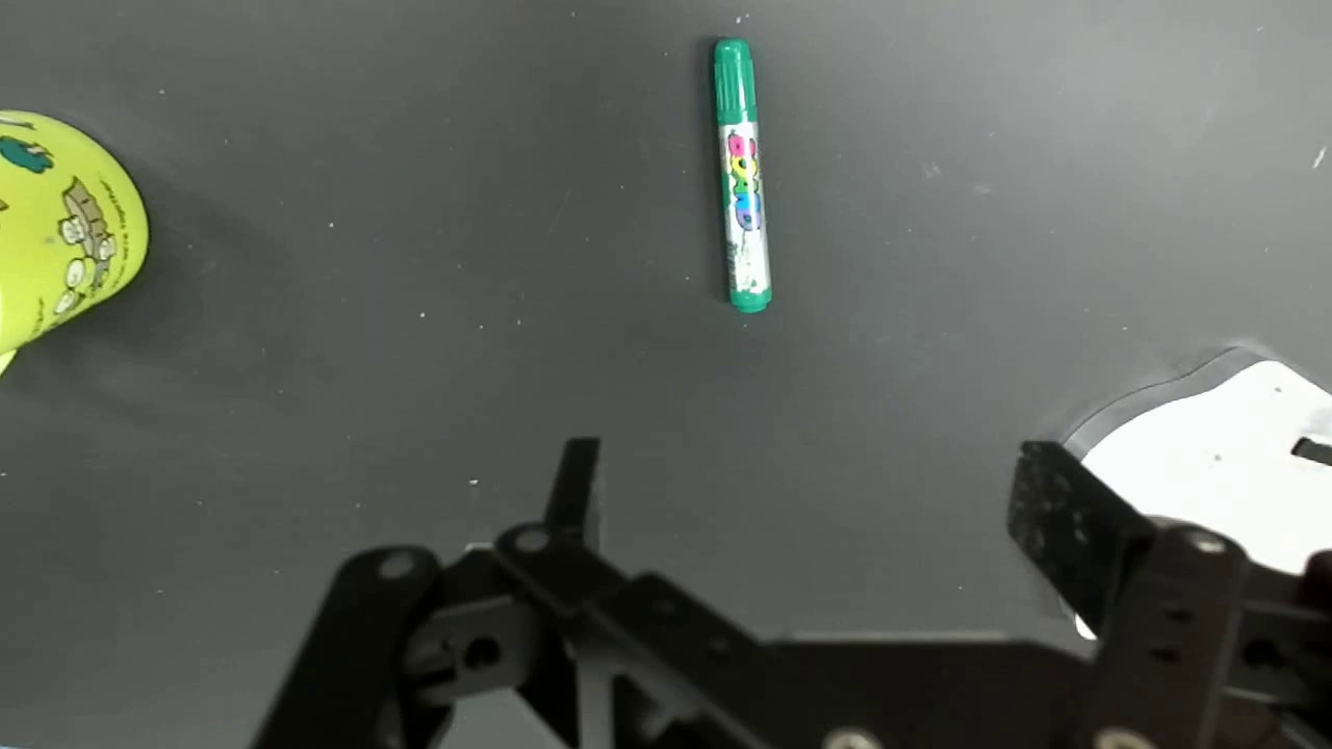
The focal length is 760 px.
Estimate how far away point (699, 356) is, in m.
0.390
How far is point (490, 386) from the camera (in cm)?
38.7
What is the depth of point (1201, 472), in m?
0.425
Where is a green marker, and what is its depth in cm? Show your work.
Pixel: (744, 187)
Edge pixels: (729, 38), (752, 313)
Size in the image = sqrt((752 - 729)^2 + (313 - 38)^2) = 276 px
Actual size ≈ 11.9 cm
Distance from the camera = focal length * actual size / size in the image = 760 * 11.9 / 276 = 32.8 cm
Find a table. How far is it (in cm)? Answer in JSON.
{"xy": [467, 365], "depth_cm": 38.1}
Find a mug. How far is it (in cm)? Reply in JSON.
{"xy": [66, 234], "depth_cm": 28.8}
